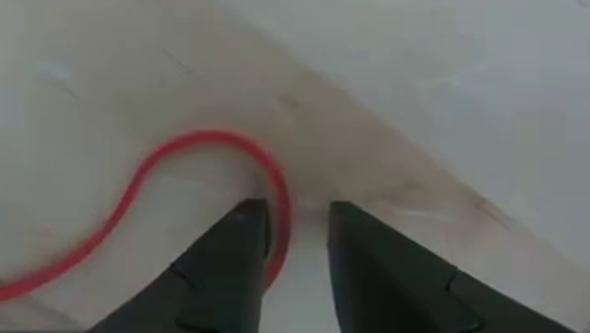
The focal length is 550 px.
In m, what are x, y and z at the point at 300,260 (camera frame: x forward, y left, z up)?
(0.114, -0.001, -0.019)

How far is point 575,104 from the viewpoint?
0.115 meters

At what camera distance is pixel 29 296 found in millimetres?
105

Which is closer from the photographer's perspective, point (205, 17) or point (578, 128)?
point (205, 17)

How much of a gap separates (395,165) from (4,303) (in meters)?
0.081

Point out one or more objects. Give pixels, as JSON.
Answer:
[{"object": "red band", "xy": [248, 145]}]

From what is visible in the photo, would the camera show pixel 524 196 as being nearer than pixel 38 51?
No

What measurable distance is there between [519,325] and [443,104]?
5.4 cm

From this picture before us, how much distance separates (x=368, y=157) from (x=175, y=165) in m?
0.037

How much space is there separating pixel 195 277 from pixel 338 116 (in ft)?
0.152

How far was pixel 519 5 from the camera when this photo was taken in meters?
0.106

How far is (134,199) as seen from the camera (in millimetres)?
103

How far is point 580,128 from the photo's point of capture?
117 millimetres

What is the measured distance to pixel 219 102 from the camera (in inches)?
3.94

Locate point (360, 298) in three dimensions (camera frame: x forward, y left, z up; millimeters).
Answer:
(89, -10, -20)

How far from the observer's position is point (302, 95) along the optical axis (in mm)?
103

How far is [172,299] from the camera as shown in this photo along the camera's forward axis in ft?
0.217
